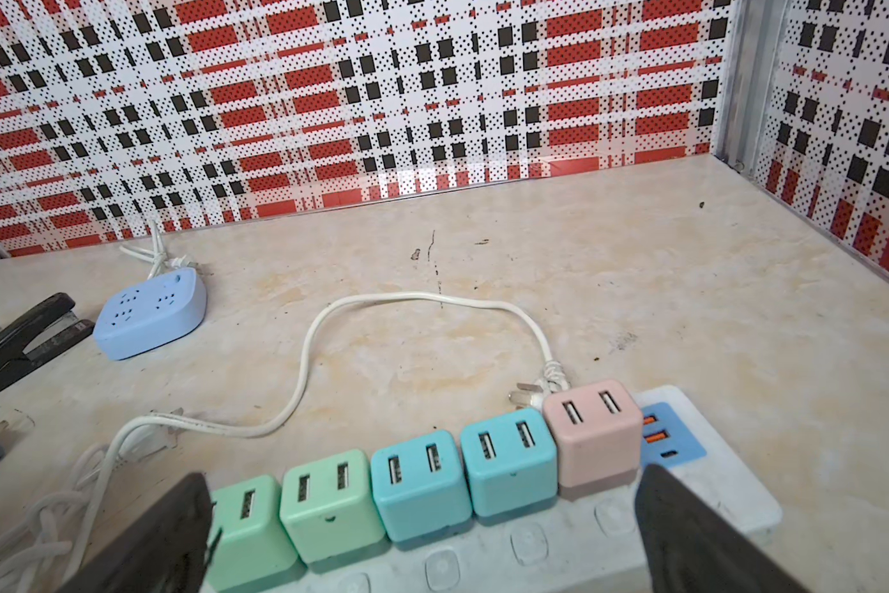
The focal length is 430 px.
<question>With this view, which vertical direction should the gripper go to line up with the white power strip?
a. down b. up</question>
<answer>a.</answer>
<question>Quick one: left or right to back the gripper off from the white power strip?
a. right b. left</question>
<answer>b.</answer>
